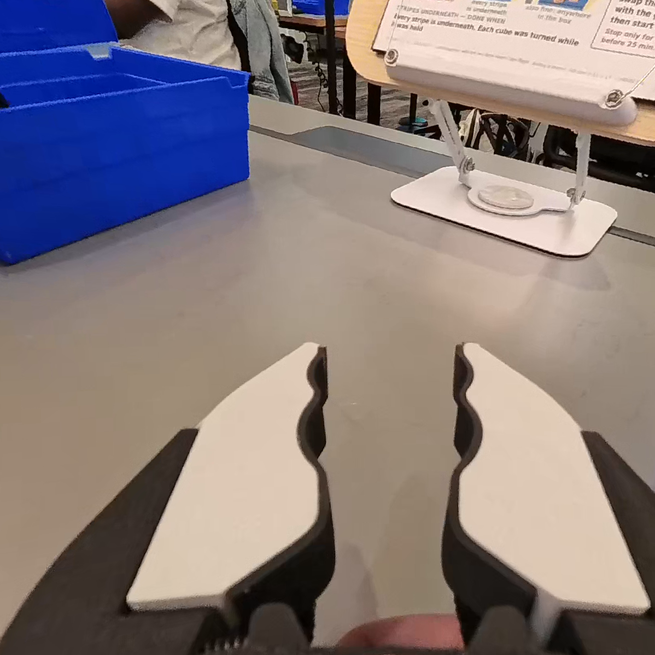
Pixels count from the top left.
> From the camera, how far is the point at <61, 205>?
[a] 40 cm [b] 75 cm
a
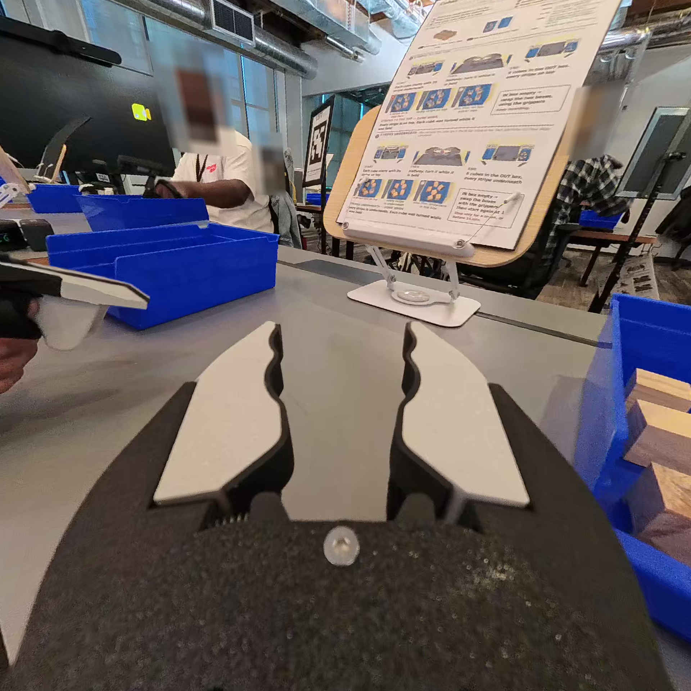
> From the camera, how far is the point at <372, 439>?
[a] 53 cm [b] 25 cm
b
